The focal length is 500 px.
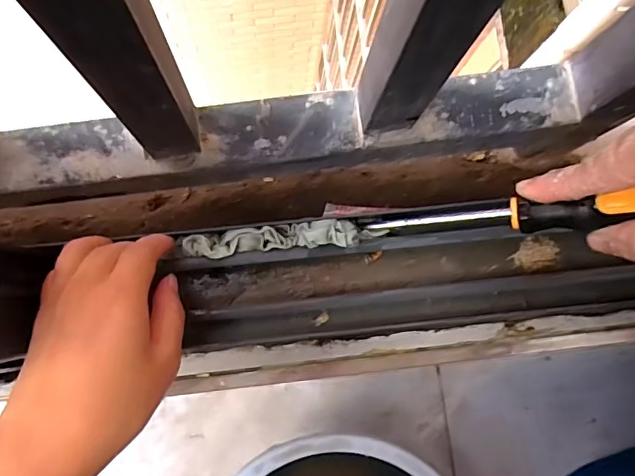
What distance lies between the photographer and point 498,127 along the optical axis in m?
0.307

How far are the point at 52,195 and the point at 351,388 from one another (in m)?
0.323

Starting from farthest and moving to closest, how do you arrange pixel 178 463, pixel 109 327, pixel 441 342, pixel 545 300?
1. pixel 178 463
2. pixel 441 342
3. pixel 545 300
4. pixel 109 327

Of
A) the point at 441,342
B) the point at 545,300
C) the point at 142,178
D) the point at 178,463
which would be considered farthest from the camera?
the point at 178,463

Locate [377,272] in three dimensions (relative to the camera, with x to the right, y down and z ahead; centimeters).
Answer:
(3.9, 2.3, 33.0)

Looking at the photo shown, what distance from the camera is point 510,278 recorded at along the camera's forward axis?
1.088 feet

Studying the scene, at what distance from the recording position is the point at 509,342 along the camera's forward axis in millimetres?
377

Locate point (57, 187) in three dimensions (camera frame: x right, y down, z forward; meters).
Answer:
(-0.154, -0.030, 0.283)

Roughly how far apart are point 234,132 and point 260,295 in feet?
0.348

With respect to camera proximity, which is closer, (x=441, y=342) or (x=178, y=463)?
(x=441, y=342)

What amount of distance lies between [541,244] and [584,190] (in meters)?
0.098

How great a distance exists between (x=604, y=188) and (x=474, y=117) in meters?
0.090

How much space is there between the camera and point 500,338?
377 mm

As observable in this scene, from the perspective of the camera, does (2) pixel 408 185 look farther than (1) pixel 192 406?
No

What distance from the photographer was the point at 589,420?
503mm

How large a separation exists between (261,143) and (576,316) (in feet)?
0.884

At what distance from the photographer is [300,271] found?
328 millimetres

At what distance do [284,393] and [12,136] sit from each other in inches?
12.89

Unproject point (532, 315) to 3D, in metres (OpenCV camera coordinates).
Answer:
(0.159, 0.058, 0.382)

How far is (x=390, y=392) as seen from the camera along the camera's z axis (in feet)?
1.605

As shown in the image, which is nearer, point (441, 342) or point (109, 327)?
point (109, 327)

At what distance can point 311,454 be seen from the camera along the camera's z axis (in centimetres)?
39.4

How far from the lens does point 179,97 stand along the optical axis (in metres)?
0.251
